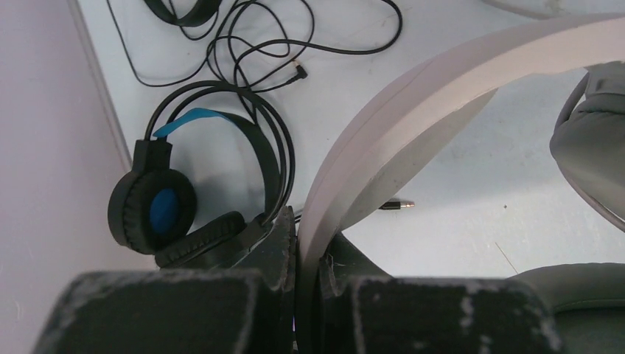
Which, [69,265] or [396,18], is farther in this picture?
[69,265]

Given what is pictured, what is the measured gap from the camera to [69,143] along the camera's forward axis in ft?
1.438

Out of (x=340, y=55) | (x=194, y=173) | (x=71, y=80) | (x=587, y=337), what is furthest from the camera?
(x=71, y=80)

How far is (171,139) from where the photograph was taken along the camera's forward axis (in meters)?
0.404

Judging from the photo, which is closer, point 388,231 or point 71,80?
point 388,231

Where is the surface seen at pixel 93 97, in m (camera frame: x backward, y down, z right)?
(-0.482, -0.123, -0.340)

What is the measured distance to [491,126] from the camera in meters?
0.288

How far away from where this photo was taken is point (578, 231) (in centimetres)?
27.9

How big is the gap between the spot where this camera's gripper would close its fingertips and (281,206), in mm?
186

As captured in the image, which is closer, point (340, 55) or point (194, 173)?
point (340, 55)

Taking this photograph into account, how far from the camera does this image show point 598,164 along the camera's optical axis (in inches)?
4.27

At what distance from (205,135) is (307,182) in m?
0.143

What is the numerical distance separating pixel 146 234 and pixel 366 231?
231mm

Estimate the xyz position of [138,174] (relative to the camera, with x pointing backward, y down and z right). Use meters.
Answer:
(-0.340, -0.004, -0.190)

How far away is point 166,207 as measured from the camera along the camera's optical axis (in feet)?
1.198

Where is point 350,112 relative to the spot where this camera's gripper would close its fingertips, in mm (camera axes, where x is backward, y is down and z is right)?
(-177, -85, 39)

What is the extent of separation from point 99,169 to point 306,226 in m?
0.490

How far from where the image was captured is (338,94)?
12.89 inches

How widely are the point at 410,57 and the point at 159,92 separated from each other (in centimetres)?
30.5

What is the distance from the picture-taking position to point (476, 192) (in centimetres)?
30.1

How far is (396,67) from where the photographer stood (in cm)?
30.5

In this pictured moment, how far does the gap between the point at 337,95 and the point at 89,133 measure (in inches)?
15.15

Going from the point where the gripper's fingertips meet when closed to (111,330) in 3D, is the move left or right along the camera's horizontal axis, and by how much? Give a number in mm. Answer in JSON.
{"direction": "left", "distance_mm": 17}

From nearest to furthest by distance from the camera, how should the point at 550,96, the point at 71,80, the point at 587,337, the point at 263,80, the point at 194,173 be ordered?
1. the point at 587,337
2. the point at 550,96
3. the point at 263,80
4. the point at 194,173
5. the point at 71,80

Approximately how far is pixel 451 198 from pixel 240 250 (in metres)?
0.219

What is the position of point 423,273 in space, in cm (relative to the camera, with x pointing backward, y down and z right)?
(-33.0, 10.0, 11.4)

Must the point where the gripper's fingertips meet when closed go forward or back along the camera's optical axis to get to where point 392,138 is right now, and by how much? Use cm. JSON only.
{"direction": "back", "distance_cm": 7.1}
